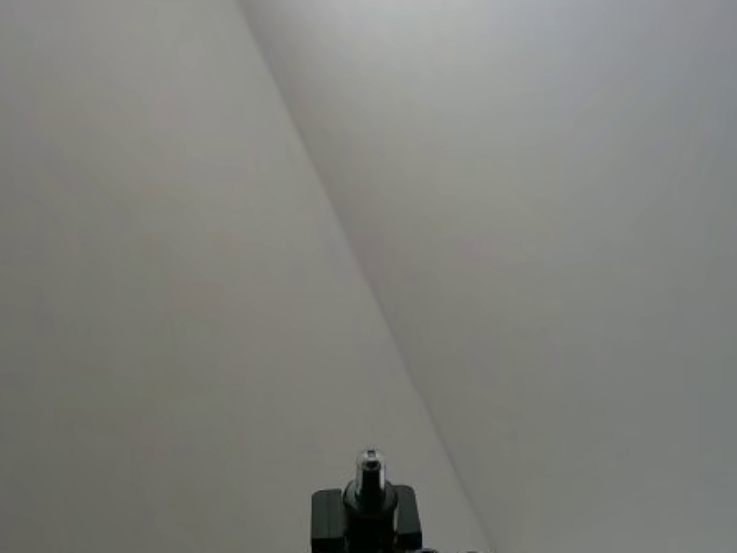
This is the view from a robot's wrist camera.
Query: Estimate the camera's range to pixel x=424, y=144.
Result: Roughly 72 cm from the viewpoint.
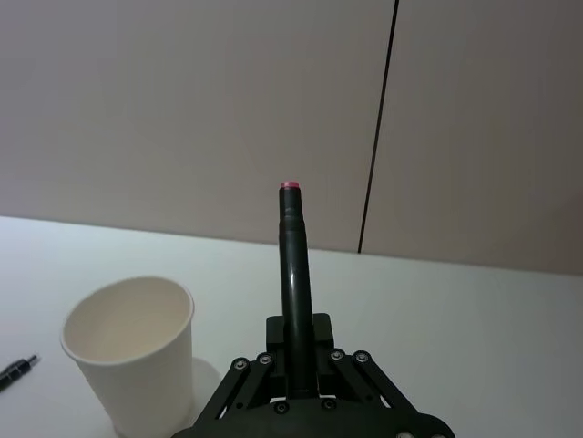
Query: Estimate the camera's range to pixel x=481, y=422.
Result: Roughly 32 cm from the viewpoint.
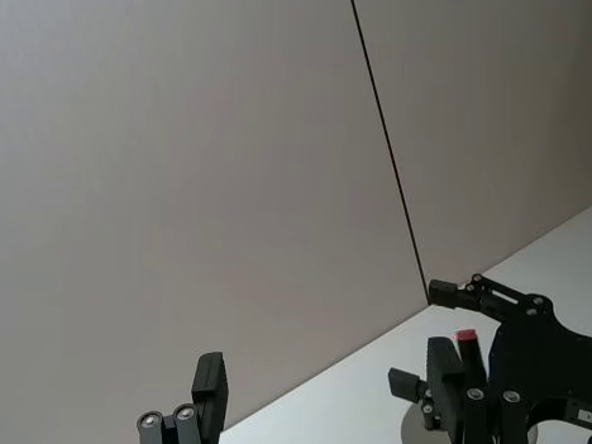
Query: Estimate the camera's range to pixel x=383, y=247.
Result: Roughly 61 cm from the viewpoint.
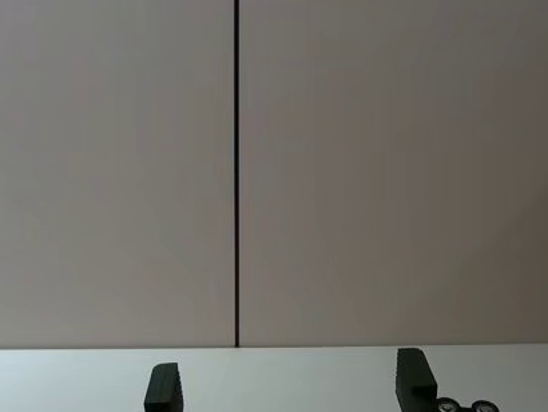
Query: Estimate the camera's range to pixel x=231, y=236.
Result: Roughly 49 cm from the viewpoint.
